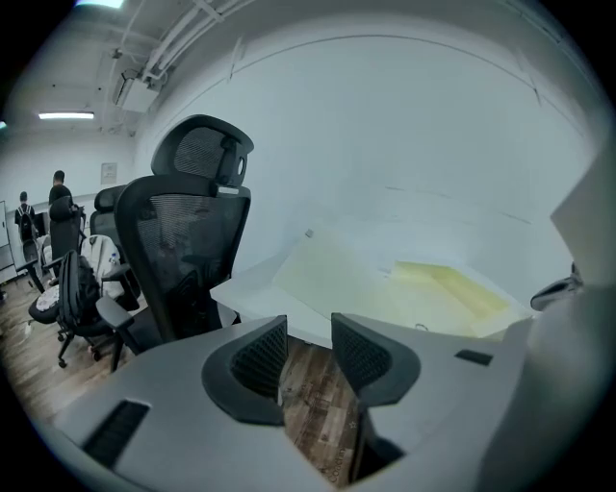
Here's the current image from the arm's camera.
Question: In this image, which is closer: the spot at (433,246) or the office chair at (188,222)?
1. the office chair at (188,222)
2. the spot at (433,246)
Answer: 1.

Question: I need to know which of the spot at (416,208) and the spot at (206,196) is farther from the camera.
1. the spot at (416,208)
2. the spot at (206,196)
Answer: 1.

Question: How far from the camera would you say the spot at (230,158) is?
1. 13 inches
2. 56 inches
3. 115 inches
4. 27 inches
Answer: 1.

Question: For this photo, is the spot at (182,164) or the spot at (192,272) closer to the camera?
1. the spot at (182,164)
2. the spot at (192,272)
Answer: 1.

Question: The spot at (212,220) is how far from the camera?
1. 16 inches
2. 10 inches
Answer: 1.

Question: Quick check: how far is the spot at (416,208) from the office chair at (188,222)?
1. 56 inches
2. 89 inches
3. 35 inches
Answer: 3.

